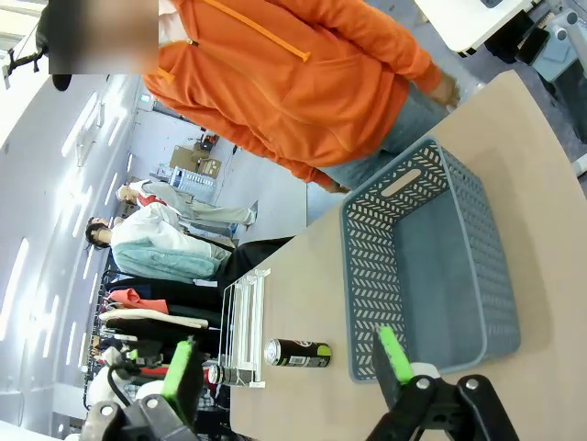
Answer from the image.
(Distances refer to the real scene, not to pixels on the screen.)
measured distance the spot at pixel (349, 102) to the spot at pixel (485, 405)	60 centimeters
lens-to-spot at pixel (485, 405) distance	8 centimeters
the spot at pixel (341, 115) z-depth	61 centimeters
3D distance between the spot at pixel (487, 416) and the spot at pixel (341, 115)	60 centimeters
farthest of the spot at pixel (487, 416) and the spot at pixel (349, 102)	the spot at pixel (349, 102)
